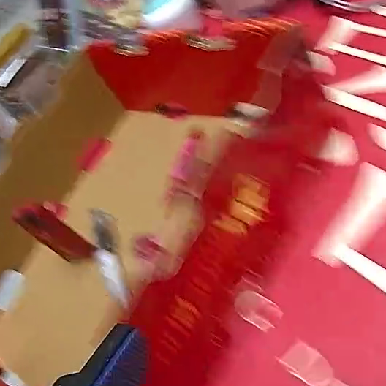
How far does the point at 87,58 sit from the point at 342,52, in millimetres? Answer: 236 millimetres
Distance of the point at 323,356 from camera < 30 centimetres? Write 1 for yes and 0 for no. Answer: 1
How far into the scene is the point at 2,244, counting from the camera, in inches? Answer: 15.2 inches
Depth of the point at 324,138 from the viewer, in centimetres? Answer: 29.0 centimetres
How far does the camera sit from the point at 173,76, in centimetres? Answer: 35.8 centimetres
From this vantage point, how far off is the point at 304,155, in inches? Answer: 10.4 inches
